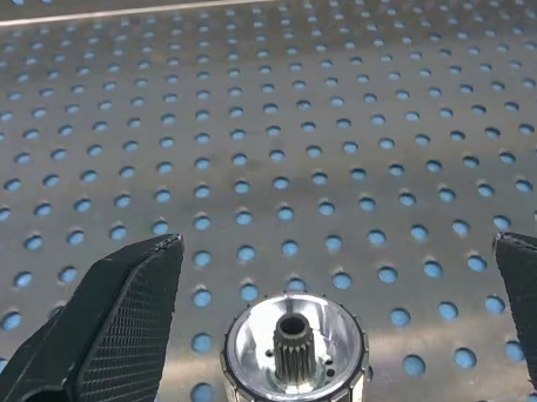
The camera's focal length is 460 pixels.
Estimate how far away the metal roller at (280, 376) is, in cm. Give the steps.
True size ≈ 4.6 cm
Edges: (225, 376), (366, 376)
Size in the image = 366 - 225 = 141 px
Distance from the camera = focal length × true size / size in the image = 460 × 4.6 / 141 = 15.0 cm
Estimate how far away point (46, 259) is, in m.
0.221
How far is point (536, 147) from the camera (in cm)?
26.2
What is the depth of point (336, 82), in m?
0.304
